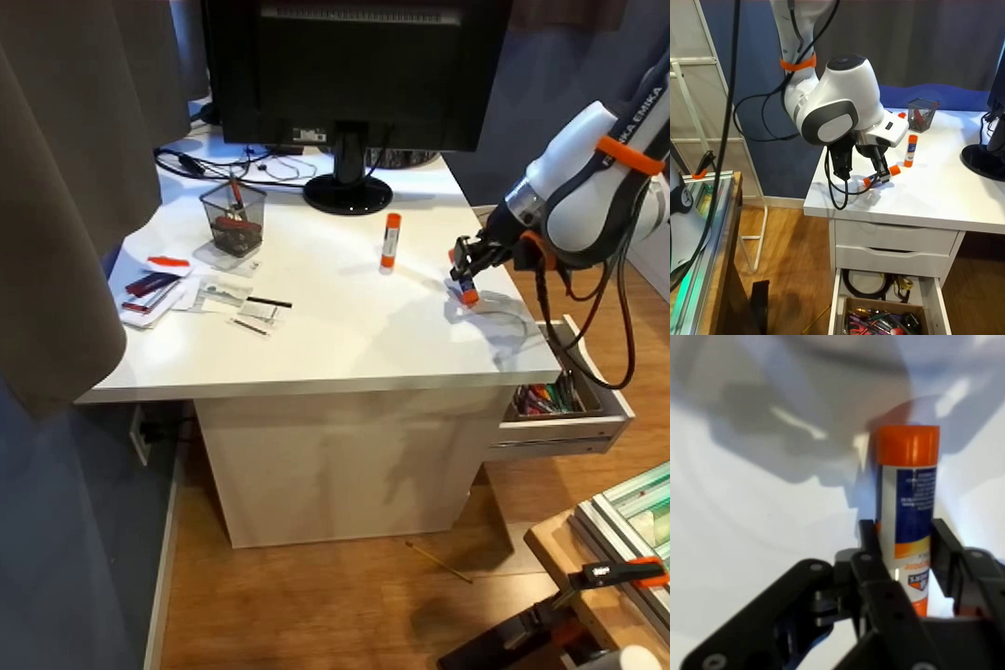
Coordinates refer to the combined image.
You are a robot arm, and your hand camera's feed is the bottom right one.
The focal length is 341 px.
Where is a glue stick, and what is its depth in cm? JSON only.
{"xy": [912, 493], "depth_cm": 14.8}
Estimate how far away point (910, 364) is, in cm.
14.9
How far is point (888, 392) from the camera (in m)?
0.156
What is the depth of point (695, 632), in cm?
23.0
